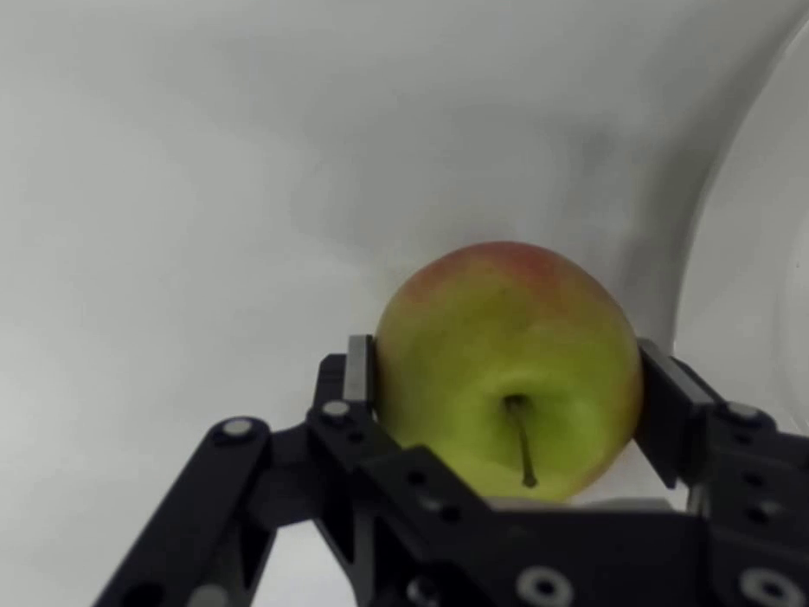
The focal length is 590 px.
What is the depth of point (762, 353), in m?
0.194
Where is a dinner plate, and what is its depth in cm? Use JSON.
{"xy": [741, 287], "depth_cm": 18.4}
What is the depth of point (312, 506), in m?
0.120
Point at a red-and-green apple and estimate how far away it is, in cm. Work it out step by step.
Position in the image: (504, 330)
Edges: (395, 295), (627, 443)
Apparent size = √((627 - 395)² + (443 - 295)²) = 275 px
Physical size ≈ 6.7 cm
Depth = focal length × physical size / apparent size = 590 × 6.7 / 275 = 14.4 cm
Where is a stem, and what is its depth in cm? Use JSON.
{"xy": [523, 443], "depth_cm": 13.9}
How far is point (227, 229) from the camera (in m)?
0.178
